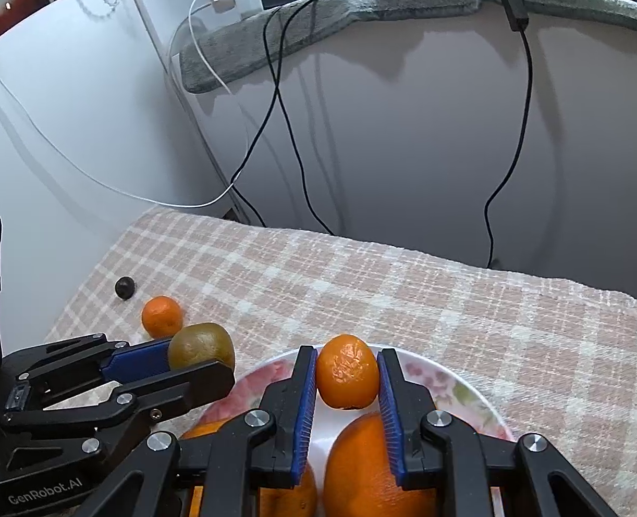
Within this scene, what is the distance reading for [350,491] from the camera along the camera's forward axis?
0.090 m

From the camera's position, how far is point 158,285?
309 mm

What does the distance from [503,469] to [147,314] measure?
25.9cm

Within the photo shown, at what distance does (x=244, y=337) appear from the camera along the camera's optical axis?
23.0 cm

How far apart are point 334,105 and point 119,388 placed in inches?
13.78

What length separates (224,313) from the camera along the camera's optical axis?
9.93 inches

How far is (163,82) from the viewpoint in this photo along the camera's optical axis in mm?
426

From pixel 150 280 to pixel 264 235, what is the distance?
14.2 centimetres

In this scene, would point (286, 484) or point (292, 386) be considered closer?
point (286, 484)

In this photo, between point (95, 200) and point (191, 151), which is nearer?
point (95, 200)

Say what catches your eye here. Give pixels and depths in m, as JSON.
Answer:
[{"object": "checked cloth", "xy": [575, 364], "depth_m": 0.137}, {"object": "flowered plate", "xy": [450, 390], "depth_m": 0.131}, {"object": "small wrinkled mandarin", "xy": [347, 379], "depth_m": 0.102}]

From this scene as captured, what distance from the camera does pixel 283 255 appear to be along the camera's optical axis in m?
0.278

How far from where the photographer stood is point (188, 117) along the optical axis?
485 mm

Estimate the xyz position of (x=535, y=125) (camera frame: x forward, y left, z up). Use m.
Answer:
(0.233, -0.201, 0.130)

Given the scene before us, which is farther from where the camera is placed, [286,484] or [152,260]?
[152,260]

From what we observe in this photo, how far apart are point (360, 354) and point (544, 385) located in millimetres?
123

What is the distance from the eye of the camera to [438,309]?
0.197 meters

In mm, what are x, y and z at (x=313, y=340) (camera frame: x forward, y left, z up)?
(210, 4, -55)
